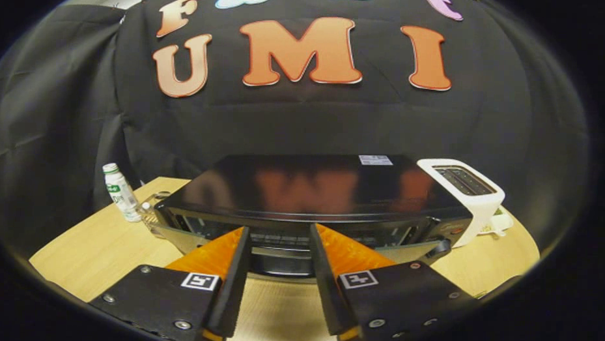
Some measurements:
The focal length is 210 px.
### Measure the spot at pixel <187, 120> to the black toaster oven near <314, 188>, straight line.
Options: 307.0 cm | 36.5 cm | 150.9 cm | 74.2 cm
74.2 cm

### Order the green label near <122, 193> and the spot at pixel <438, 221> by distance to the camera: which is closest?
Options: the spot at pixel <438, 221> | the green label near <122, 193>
the spot at pixel <438, 221>

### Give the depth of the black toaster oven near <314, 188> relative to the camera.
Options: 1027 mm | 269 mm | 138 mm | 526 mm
269 mm

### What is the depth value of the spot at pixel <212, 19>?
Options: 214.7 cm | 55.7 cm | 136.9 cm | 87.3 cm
55.7 cm

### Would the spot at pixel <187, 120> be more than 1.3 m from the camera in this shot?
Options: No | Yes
No

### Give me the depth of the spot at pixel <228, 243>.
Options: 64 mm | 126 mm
126 mm

